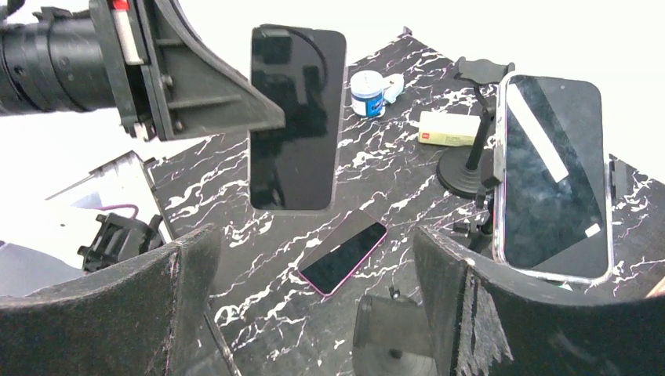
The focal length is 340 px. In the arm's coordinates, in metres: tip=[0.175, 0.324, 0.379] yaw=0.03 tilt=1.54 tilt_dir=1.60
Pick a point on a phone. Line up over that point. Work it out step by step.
Phone: pixel (328, 265)
Going straight down, the gripper lands: below the picture
Offset right in the picture ≈ -0.040 m
Offset up in the picture ≈ 0.154 m
Picture right, in the arm's axes = (cos(yaw), sin(yaw)) = (cos(0.03), sin(0.03)) = (1.000, 0.030)
Picture up, in the arm's axes = (-sin(yaw), cos(yaw)) = (-0.030, 1.000)
Move = offset right · picture right + offset up · picture up = -0.040 · (1.000, 0.030) + 0.154 · (-0.030, 1.000) = (-0.045, 0.153) m
Goal = tip + move = (0.175, 0.324) + (-0.045, 0.153) = (0.130, 0.477) m
Length of the move = √((-0.045)² + 0.153²) = 0.159 m
Lined up before moving (within 0.02 m)? 0.159 ≥ 0.02, so no
